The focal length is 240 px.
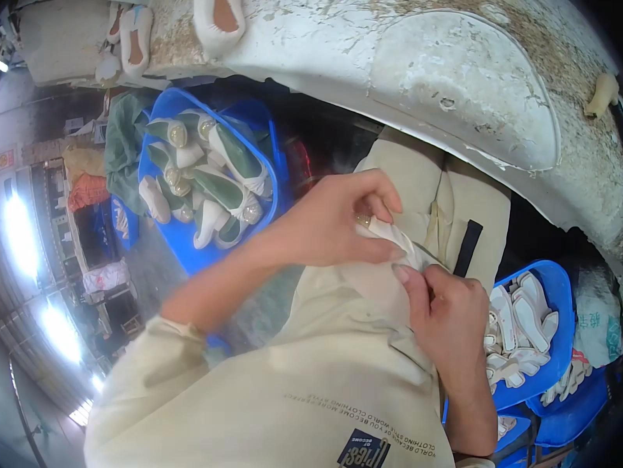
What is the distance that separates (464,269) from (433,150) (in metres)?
0.195

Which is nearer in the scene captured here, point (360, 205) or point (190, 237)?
point (360, 205)

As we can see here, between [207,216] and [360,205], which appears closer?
[360,205]

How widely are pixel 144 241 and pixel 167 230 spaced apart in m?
1.762

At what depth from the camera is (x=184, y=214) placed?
31.98 inches

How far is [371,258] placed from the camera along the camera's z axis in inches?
8.64

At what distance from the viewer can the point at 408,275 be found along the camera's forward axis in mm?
227

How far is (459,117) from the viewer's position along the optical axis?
18.1 cm

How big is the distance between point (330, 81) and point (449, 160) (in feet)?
0.813

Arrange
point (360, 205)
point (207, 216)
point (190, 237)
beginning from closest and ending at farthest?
point (360, 205)
point (207, 216)
point (190, 237)

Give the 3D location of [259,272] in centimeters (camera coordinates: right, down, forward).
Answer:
(-5.2, 3.9, 23.5)

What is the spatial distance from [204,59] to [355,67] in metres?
0.241

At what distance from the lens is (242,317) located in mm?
1534

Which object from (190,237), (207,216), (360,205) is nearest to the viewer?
(360,205)

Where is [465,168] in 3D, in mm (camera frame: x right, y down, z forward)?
(248, -104, 314)

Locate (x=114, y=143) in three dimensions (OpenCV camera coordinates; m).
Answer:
(-0.888, -0.430, 0.760)

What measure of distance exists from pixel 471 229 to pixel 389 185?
15.7 cm

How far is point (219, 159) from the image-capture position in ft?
2.028

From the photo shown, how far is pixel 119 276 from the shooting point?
2561 mm

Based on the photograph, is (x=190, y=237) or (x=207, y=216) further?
(x=190, y=237)

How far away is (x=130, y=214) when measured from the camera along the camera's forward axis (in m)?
1.997

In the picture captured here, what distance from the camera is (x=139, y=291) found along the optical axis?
2.642 metres

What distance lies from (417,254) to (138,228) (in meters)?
2.649
